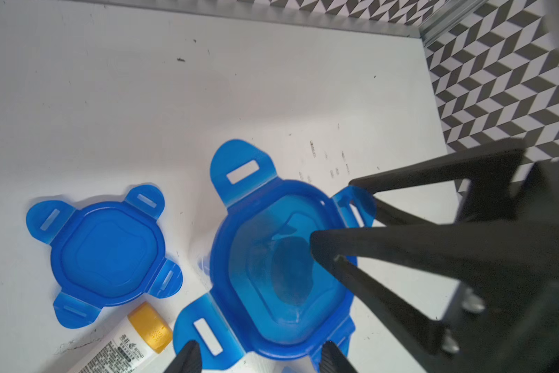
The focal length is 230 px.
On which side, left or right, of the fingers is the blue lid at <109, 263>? Left, no doubt.
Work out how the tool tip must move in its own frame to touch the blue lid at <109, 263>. It's 0.127 meters left, 0.044 meters down and 0.107 meters forward.
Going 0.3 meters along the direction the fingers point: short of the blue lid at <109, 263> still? nope
